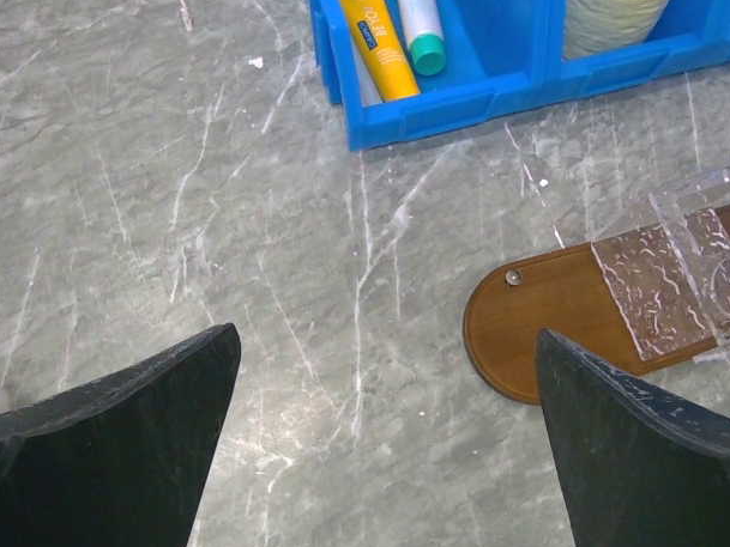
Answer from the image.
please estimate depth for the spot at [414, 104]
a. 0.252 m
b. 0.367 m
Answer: b
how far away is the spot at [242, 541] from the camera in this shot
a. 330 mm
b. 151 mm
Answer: a
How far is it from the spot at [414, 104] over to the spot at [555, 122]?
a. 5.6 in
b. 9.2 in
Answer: a
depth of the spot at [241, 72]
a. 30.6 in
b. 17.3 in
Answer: b
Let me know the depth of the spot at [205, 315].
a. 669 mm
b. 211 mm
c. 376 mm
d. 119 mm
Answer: c
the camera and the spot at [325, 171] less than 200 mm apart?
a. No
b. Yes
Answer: a
